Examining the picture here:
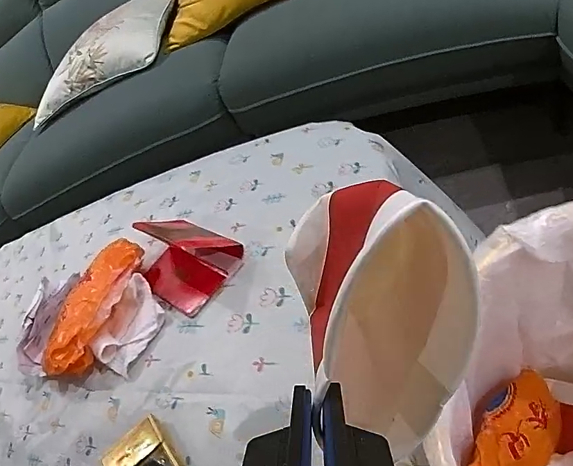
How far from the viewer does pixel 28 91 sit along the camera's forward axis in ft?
4.435

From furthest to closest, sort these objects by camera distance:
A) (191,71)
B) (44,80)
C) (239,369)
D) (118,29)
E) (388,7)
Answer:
(44,80), (118,29), (191,71), (388,7), (239,369)

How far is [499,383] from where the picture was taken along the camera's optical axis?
313mm

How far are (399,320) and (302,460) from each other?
0.212 feet

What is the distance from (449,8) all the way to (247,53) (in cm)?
40.2

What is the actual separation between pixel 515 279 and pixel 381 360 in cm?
14.6

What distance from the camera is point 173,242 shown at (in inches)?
12.33

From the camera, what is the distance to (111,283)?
1.110ft

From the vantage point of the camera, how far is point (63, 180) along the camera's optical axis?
943 mm

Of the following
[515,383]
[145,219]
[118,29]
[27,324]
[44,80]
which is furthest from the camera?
[44,80]

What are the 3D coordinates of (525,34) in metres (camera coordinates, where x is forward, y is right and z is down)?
(0.669, 0.440, -0.398)

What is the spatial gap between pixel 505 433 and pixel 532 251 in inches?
6.44

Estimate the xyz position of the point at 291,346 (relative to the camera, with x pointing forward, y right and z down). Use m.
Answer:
(0.271, 0.003, 0.073)

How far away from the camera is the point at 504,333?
271mm

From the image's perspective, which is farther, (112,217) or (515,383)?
(112,217)

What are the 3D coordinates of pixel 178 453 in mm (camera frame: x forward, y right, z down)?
(248, -73, 141)

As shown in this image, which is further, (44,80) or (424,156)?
(44,80)

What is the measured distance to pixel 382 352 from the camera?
0.138m

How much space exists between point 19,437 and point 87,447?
106 mm

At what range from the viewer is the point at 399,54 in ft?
2.423

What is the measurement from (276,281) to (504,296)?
0.159 m

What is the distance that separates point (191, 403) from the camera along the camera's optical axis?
0.270 m

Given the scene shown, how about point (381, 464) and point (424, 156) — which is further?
point (424, 156)
